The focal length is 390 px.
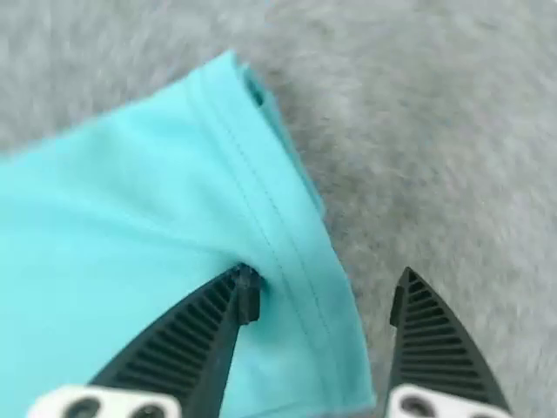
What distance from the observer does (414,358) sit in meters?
0.09

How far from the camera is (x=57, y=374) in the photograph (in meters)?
0.15

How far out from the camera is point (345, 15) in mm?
186

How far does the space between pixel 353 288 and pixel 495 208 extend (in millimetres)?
92

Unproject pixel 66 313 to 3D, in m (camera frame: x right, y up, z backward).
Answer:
(-0.082, -0.039, -0.147)

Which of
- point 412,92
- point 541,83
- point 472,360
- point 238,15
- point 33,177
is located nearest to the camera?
point 472,360

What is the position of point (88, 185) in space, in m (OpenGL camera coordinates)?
(-0.070, 0.009, -0.139)

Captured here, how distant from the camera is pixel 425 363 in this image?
0.290 feet

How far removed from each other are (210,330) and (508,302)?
0.19 metres

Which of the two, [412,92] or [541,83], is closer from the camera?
[412,92]

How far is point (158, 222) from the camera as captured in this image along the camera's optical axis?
0.14m

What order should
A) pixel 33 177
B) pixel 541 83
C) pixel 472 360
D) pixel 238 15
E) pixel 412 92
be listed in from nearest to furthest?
pixel 472 360
pixel 33 177
pixel 238 15
pixel 412 92
pixel 541 83

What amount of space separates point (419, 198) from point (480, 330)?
0.08 m

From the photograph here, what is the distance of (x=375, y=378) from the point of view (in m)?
0.20

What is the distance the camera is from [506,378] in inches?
8.73

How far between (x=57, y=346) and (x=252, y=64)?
139 millimetres

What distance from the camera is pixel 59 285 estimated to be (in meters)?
0.14

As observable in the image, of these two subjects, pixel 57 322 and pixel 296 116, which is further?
pixel 296 116

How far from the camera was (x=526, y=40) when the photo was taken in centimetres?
21.5

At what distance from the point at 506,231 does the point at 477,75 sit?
8.6cm

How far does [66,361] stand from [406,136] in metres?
0.18

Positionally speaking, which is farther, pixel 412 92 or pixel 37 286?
pixel 412 92

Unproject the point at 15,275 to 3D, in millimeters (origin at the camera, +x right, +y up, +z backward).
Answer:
(-99, -24, -143)
